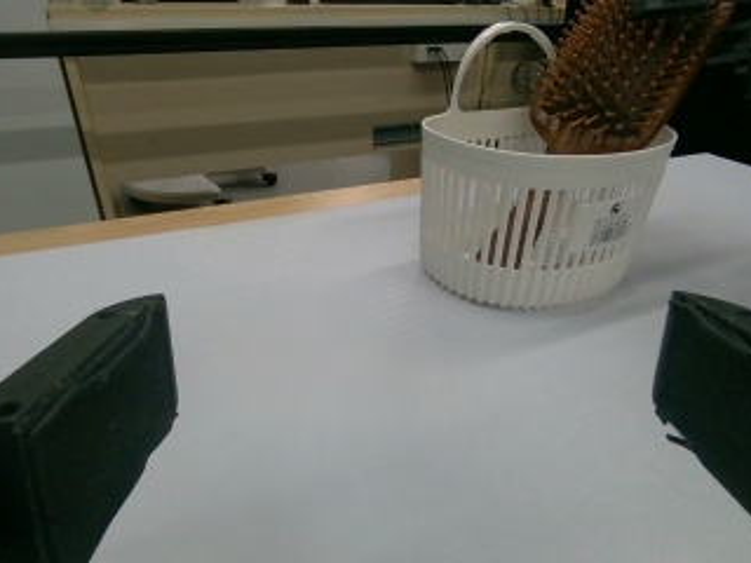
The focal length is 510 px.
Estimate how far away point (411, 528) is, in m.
0.190
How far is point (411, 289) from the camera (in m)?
0.339
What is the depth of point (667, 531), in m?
0.190
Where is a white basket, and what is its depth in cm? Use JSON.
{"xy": [498, 186], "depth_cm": 28.1}
